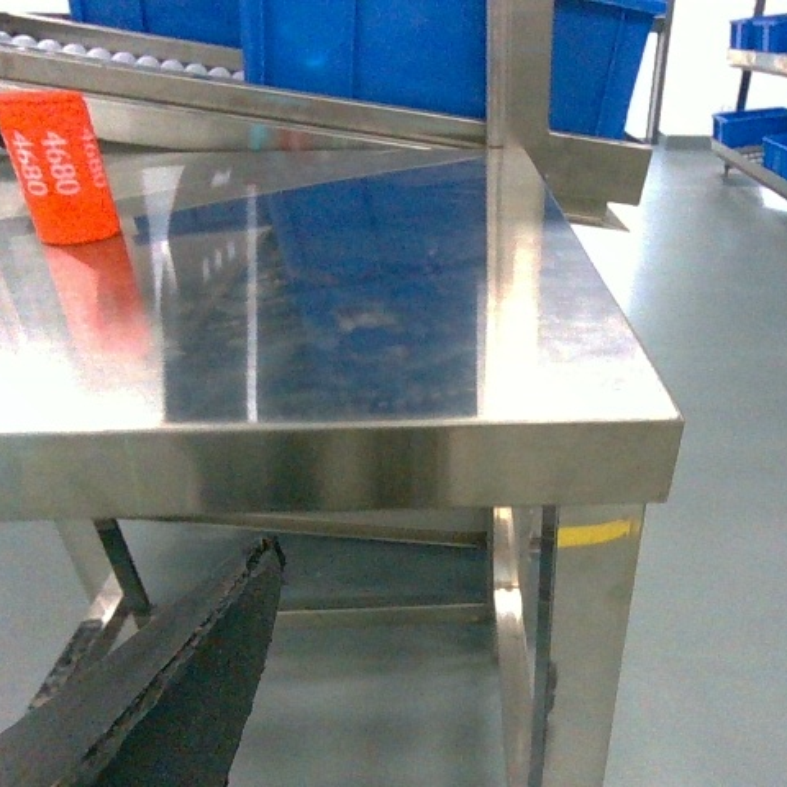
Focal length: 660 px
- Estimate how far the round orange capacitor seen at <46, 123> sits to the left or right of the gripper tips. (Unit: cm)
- Probably 26.4 cm to the left.
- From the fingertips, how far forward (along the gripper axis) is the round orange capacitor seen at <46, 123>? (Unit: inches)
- I'd say 12.8 in.
